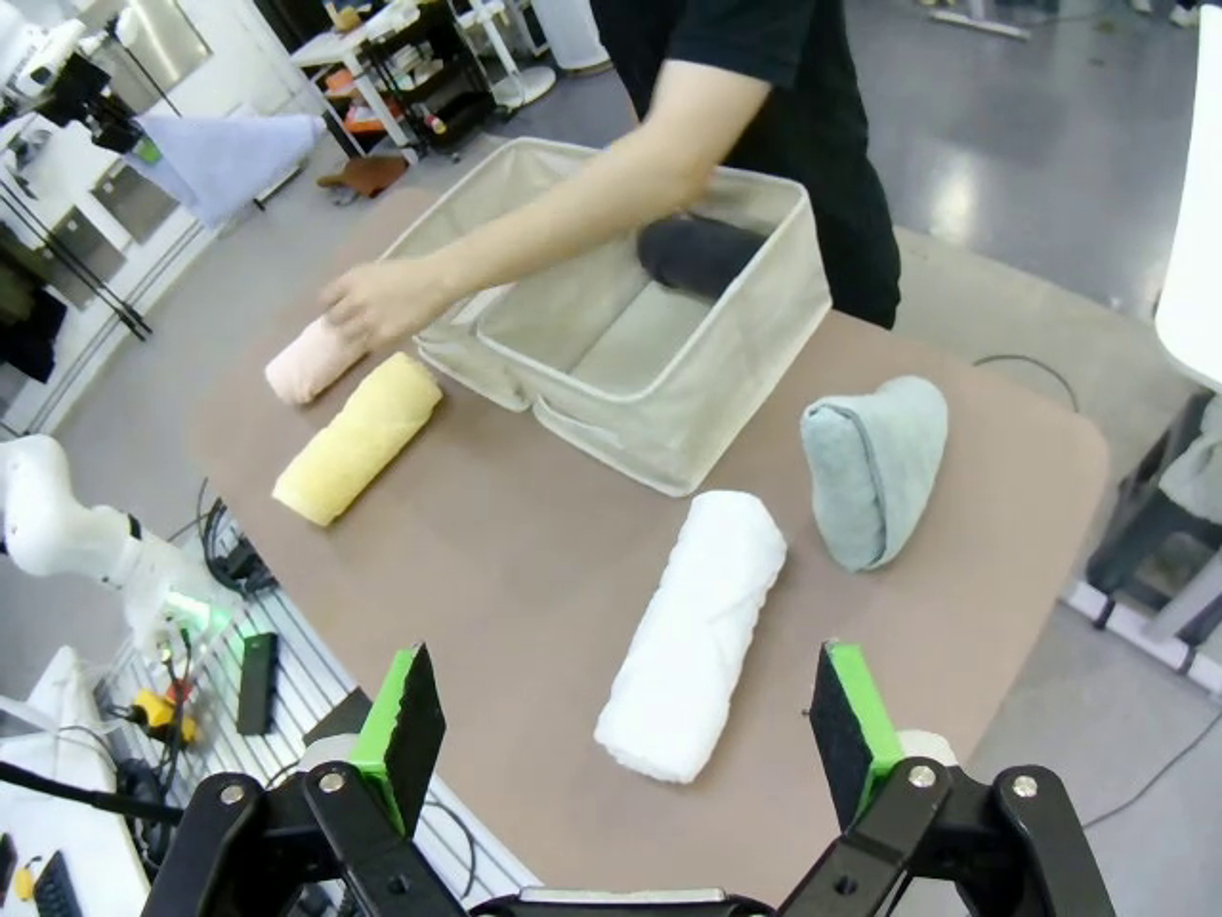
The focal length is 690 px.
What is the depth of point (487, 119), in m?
3.057
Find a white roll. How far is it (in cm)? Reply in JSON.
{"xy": [663, 717], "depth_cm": 46.2}
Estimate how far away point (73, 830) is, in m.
0.761
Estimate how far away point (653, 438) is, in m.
0.565
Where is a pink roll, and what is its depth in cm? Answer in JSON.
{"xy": [302, 371], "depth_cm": 85.9}
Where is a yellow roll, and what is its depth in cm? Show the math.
Location: (388, 409)
Edge pixels: (296, 512), (423, 369)
Span in pixels = sqrt((423 - 296)^2 + (512 - 369)^2) = 191 px
Physical span ≈ 21.6 cm
Depth = focal length * physical span / span in pixels = 690 * 21.6 / 191 = 78.0 cm
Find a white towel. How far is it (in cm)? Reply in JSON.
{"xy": [218, 163], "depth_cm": 65.1}
